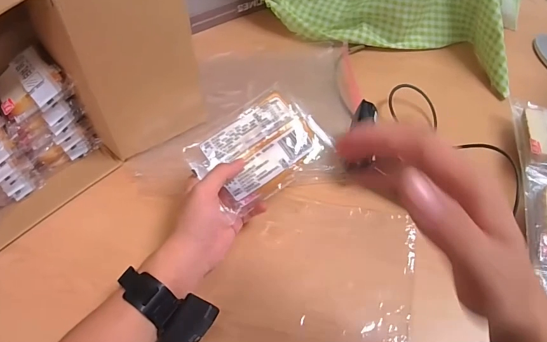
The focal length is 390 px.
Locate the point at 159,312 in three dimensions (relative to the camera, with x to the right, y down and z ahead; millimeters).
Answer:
(-106, 135, 344)

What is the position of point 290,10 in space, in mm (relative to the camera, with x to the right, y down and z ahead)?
(40, -302, 696)

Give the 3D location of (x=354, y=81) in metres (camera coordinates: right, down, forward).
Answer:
(0.130, -0.139, 0.597)

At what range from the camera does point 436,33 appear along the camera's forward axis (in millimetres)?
660

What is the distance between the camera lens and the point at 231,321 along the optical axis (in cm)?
39.6

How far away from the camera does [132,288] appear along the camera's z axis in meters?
0.347

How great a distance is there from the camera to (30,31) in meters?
0.462

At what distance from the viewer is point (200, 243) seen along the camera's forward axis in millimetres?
375

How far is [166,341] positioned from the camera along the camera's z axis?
1.088ft

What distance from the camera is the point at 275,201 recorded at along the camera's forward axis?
0.473 meters

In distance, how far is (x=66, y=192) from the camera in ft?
1.588

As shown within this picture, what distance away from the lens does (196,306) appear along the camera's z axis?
34.8 cm
